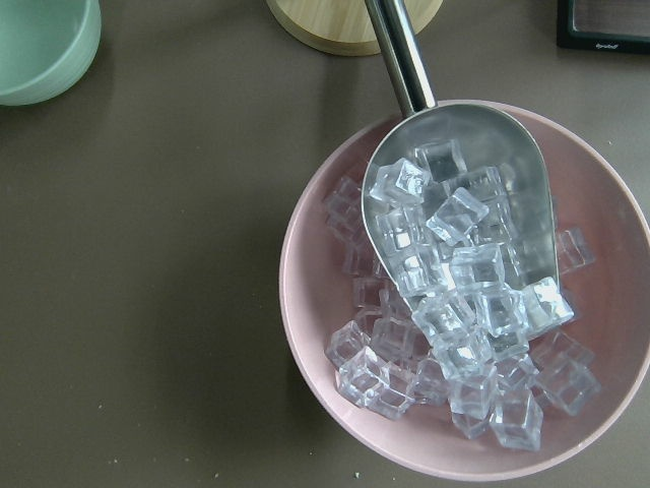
How far is the spot at [184, 111] from me, looking through this camera (cm)?

Looks like 37.0 cm.

How far is the spot at [359, 462] from me, looking through this camera (cm)?

Looks like 33.0 cm.

How far is the spot at [514, 237] from me, looking through this camera (cm)?

Looks like 26.2 cm.

How far is the spot at [300, 443] from me, looking through this camera (cm)?

Looks like 33.3 cm.

How far is the spot at [243, 17] from me, looking through this camera (cm)?

Looks like 37.9 cm.

How far is the spot at [210, 236] from me, looking through this camera (cm)?

Looks like 35.6 cm.

